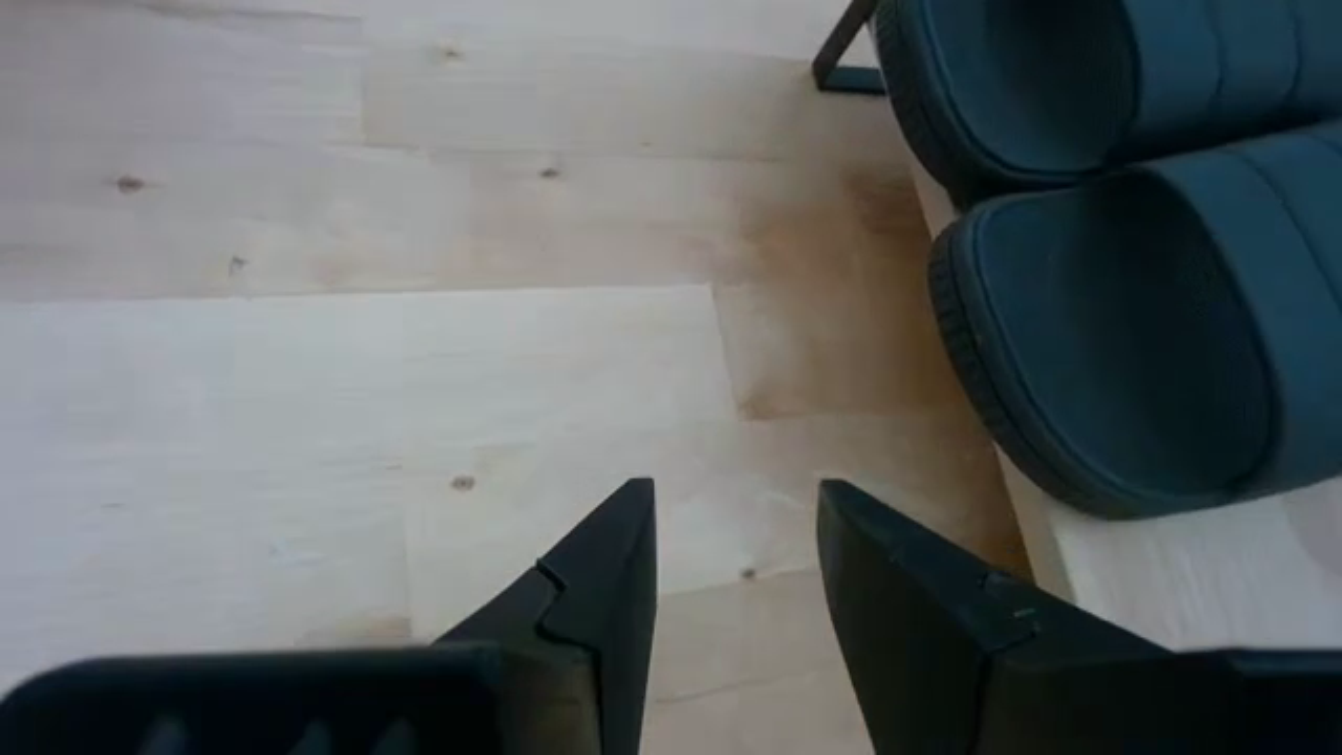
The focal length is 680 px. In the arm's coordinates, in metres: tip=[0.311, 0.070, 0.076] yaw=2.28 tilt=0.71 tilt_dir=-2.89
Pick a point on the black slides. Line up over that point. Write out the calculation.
Black slides: pixel (1135, 334)
Going straight down, the gripper lands at: (601, 535)
Offset right in the image ≈ 0.119 m
Offset up in the image ≈ 0.048 m
Image right, in the arm's axes = (cos(yaw), sin(yaw)) = (cos(2.28), sin(2.28)) = (-0.651, 0.759)
Image up, in the arm's axes = (-sin(yaw), cos(yaw)) = (-0.759, -0.651)
Move = offset right × image right + offset up × image up = 0.119 × (-0.651, 0.759) + 0.048 × (-0.759, -0.651) = (-0.114, 0.059) m
Goal = tip + move = (0.311, 0.070) + (-0.114, 0.059) = (0.197, 0.129) m
Length of the move = √((-0.114)² + 0.059²) = 0.128 m
Lined up before moving (within 0.02 m)? 0.128 ≥ 0.02, so no
